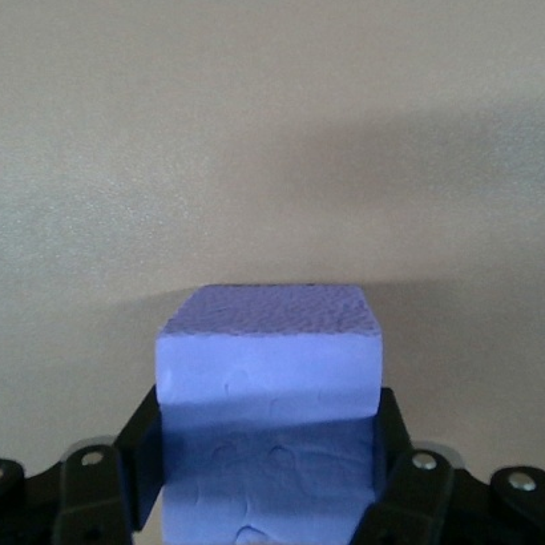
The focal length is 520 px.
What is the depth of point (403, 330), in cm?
18.8
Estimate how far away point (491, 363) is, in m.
0.190
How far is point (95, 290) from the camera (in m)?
0.188
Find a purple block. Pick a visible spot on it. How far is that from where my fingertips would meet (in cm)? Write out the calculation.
Where the fingertips would meet: pixel (272, 426), depth ≈ 16.4 cm
Purple block: pixel (269, 371), depth ≈ 13.5 cm
Ahead = object depth − fingertip depth = 13.5 − 16.4 = -2.9 cm
Right of the fingertips ≈ 0.1 cm
Down from the fingertips ≈ -2.6 cm
Distance = √(ahead² + right² + down²) = √((-2.9)² + 0.1² + (-2.6)²) = 3.9 cm
